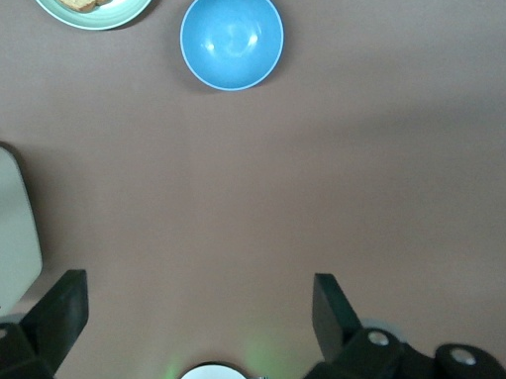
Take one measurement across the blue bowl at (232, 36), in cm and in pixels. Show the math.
Physical size ≈ 13.7 cm
Edges: (179, 37), (284, 37)
Size in the image = 284 - 179 = 105 px
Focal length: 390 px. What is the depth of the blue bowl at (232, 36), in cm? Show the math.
Distance = focal length × physical size / size in the image = 390 × 13.7 / 105 = 50.9 cm
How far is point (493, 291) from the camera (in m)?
0.66
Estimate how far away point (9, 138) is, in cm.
59.7
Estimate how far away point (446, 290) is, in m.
0.66
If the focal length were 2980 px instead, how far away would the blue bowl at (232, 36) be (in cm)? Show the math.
Distance = focal length × physical size / size in the image = 2980 × 13.7 / 105 = 388.8 cm
